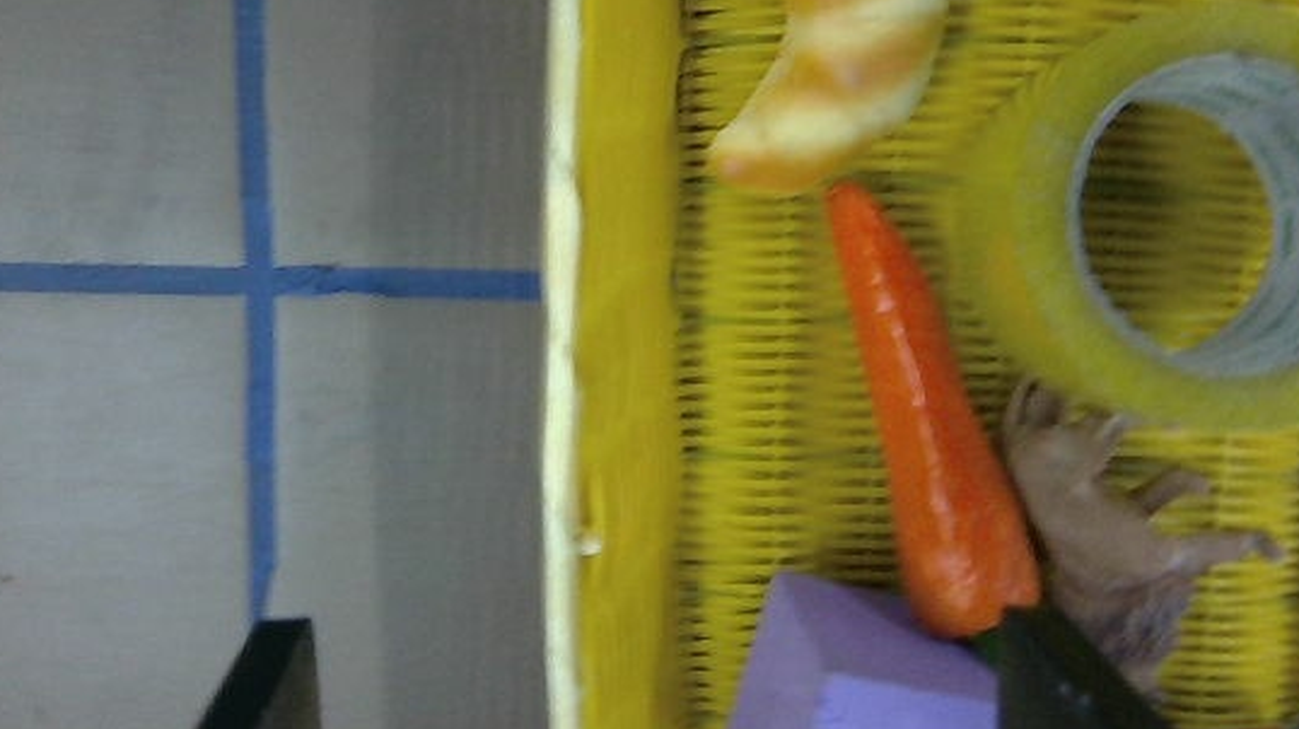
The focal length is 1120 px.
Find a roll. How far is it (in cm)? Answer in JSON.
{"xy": [1247, 63], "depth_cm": 29.3}
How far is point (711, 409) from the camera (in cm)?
35.9
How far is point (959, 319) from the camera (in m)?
0.349
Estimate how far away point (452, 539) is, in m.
0.380
